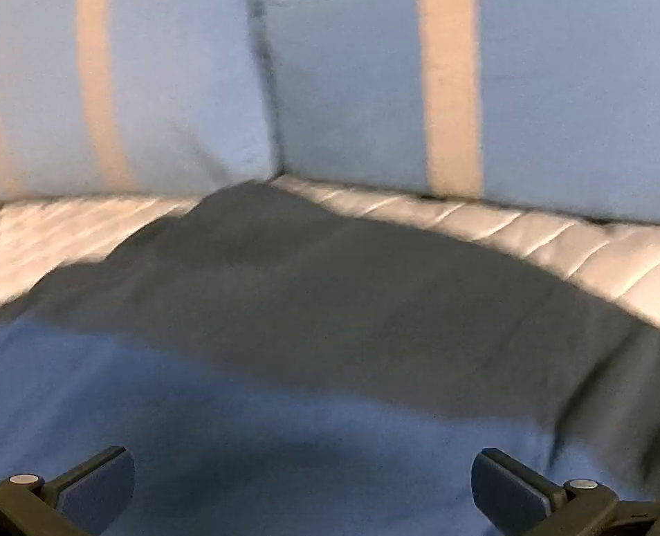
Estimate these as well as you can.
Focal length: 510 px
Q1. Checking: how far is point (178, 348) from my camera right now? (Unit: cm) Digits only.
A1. 34.6

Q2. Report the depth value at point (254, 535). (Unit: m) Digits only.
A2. 0.245

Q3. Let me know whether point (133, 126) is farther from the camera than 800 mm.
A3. No

